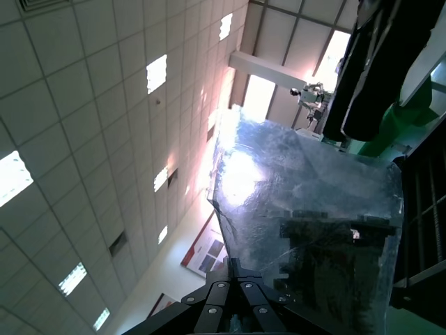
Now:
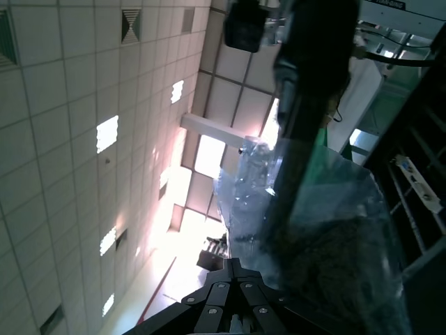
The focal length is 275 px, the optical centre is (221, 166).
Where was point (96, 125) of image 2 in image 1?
[146, 65]
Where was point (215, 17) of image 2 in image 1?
out of view
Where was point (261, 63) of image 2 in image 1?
out of view
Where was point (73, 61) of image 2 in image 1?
out of view
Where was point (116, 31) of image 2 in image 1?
out of view
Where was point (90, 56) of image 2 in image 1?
out of view
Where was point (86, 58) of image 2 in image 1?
out of view
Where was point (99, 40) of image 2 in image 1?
out of view
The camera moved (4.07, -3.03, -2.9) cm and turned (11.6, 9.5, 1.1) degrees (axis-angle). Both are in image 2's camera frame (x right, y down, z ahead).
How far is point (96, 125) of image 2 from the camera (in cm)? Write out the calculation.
In image 1: (146, 65)
Lens distortion: small
Corrected for the turn = (146, 65) rotated by (-11.6, -9.5, -1.1) degrees = (98, 122)
Shift in y = 122 - 125 = -3 px, too small to triangulate
Depth ~ 283.3 cm
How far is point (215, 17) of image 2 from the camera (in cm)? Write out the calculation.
In image 1: out of view, so can't triangulate
Depth ~ 456.2 cm
